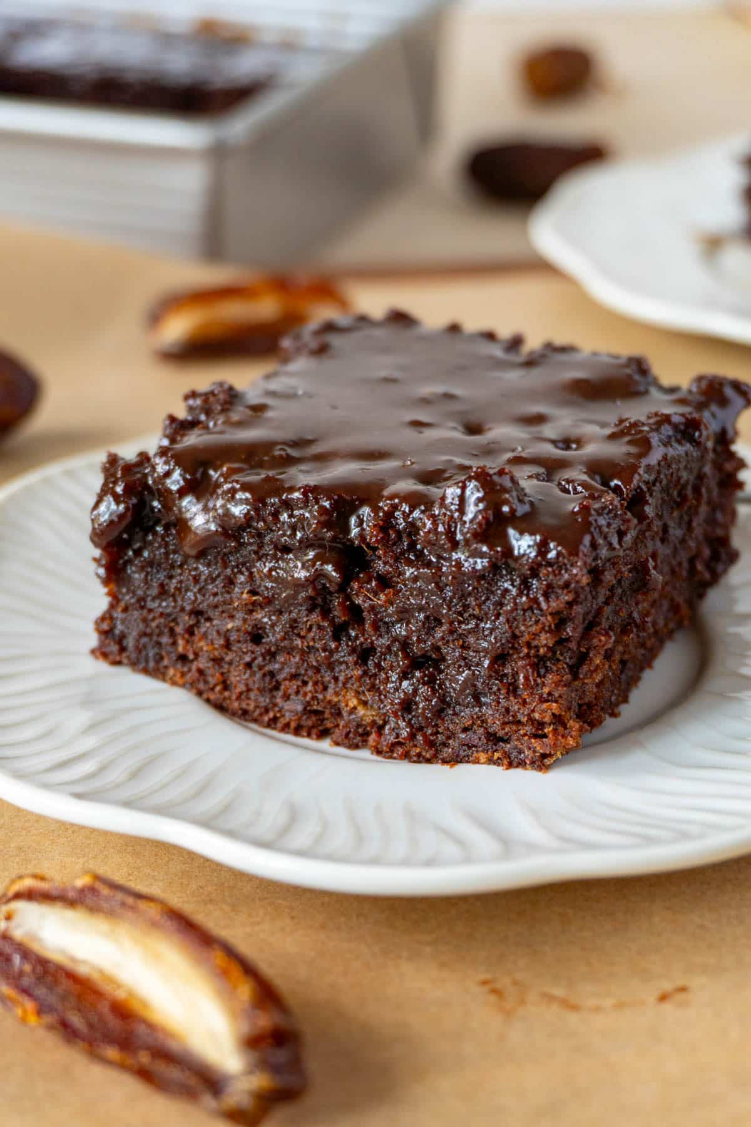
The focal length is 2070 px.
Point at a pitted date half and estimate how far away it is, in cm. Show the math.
Pixel: (239, 315)
Opposite edges: (149, 334), (342, 295)
Size in pixels = √((342 - 149)² + (334 - 295)²) = 197 px
True size ≈ 3.9 cm
Distance from the camera = focal length × true size / size in pixels = 2070 × 3.9 / 197 = 41.0 cm
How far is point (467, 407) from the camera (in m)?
0.303
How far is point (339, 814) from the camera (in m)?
0.274
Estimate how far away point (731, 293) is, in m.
0.404
